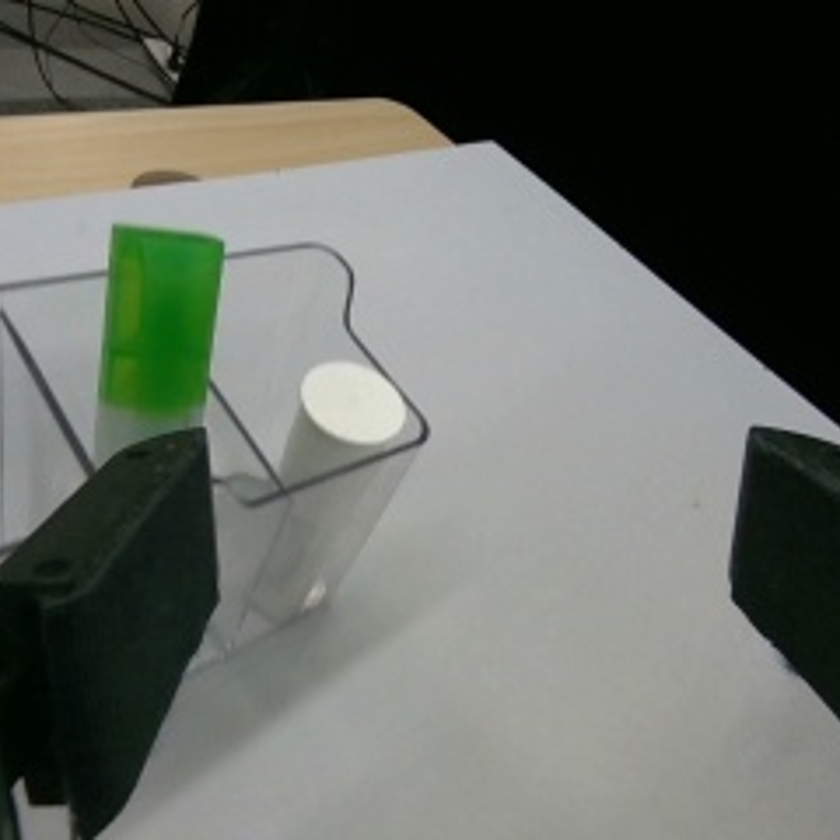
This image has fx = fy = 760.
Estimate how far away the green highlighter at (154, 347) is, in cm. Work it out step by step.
Real span ≈ 2.4 cm
Endpoints: (102, 343), (210, 353)
Apparent span = √((210 - 102)² + (353 - 343)²) = 108 px
Distance = focal length · real span / apparent span = 760 · 2.4 / 108 = 16.9 cm
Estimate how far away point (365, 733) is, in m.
0.23
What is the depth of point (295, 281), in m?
0.21
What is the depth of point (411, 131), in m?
0.56
